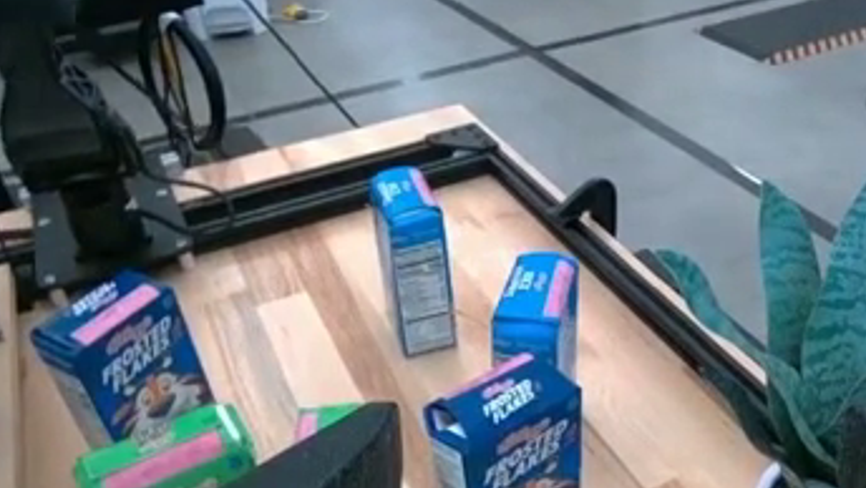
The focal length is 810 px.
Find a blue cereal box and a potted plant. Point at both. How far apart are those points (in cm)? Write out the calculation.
Blue cereal box: at (507, 423), depth ≈ 40.9 cm
Potted plant: at (837, 358), depth ≈ 39.4 cm
Difference in the image plane ≈ 16.5 cm
Depth difference = 40.9 − 39.4 = 1.5 cm
Distance = √(difference in the image plane² + depth difference²) = √(16.5² + 1.5²) = 16.6 cm
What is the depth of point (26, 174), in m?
0.646
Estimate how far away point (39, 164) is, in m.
0.644
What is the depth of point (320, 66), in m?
3.512
